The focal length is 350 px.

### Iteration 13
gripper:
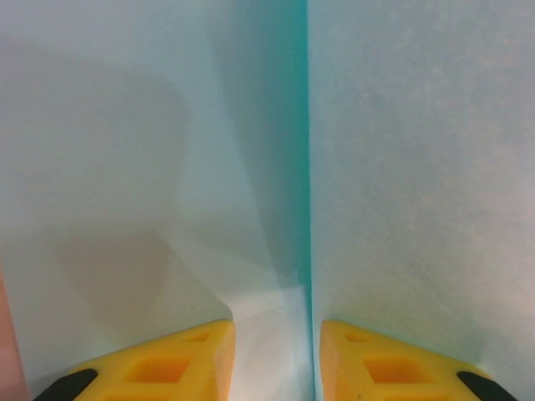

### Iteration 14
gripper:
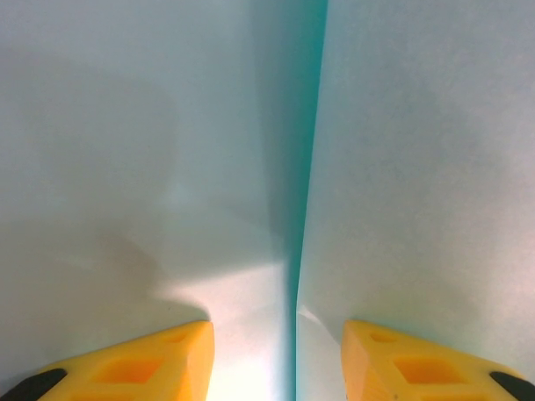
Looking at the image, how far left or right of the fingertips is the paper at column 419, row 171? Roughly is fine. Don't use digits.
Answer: Right: twenty-eight millimetres.
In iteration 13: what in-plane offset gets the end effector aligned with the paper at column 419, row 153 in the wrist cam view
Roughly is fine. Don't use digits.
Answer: Right: twenty-four millimetres, then up: fifty-five millimetres.
